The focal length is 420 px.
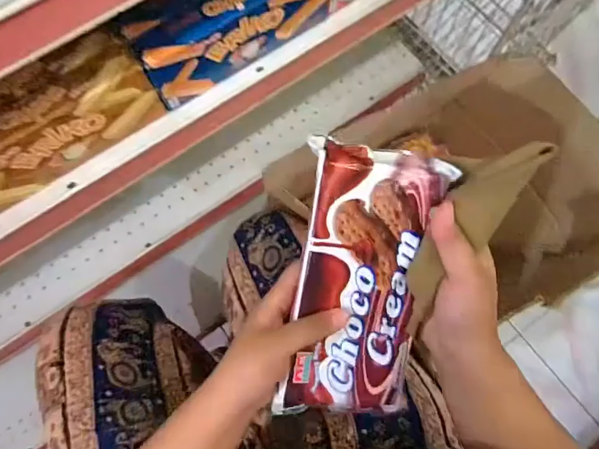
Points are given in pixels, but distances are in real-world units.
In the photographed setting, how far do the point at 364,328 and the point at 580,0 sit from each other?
32.29 inches

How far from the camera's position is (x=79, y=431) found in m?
0.442

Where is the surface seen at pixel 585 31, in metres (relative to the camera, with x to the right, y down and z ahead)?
(0.899, -0.607, 1.326)

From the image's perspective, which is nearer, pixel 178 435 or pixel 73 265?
pixel 178 435

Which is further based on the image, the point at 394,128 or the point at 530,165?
the point at 394,128

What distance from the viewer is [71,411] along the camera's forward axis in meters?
0.451

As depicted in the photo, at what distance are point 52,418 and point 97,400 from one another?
2.14 inches

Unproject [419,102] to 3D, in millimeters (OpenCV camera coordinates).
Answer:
(231, -234, 809)

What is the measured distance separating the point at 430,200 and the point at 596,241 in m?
0.549

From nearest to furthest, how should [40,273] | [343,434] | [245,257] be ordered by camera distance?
[343,434], [245,257], [40,273]

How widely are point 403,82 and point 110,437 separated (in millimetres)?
677

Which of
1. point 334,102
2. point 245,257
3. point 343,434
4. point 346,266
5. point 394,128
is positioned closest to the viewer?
point 346,266

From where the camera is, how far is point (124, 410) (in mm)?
454

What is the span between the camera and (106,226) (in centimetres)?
66.9

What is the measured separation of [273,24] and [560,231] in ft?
2.046

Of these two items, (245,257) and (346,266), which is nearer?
(346,266)

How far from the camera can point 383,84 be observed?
740mm

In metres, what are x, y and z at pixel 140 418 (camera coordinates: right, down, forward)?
(-0.171, 0.210, 0.454)

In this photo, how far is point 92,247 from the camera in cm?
66.3

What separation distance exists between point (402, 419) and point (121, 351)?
325mm

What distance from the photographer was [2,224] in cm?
42.1

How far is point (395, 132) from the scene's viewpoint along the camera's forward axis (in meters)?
0.861

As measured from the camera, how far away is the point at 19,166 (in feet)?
1.304
